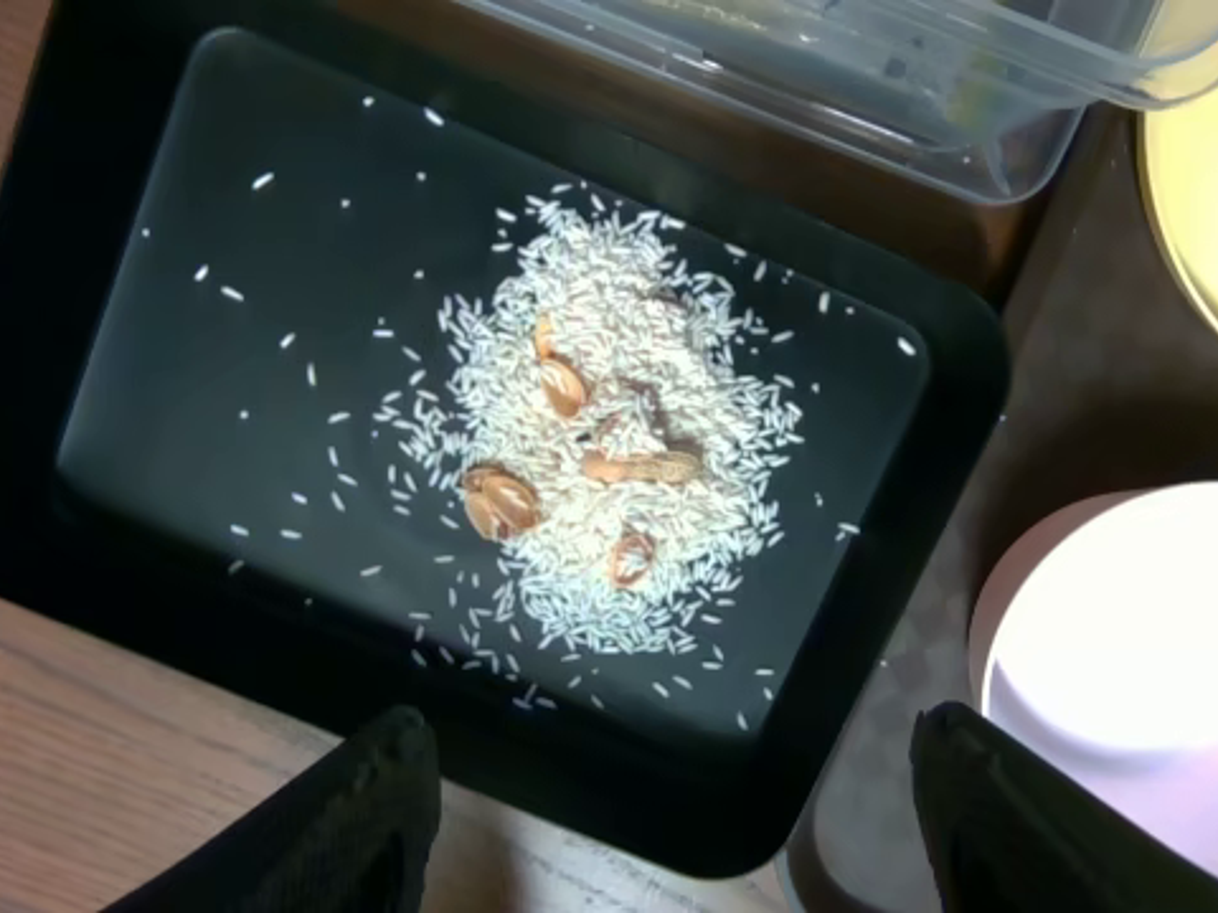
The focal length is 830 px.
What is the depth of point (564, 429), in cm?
25.5
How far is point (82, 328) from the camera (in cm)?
25.7
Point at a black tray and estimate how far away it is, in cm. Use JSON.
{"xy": [85, 531], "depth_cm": 27.0}
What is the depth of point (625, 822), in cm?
25.1
